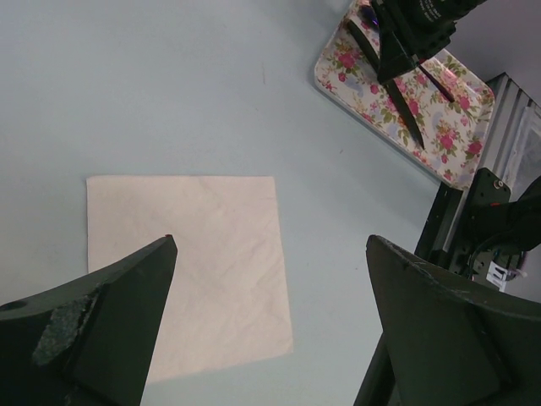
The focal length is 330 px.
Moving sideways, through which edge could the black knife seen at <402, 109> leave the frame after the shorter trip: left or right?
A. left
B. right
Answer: B.
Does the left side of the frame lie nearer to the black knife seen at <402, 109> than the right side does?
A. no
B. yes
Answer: A.
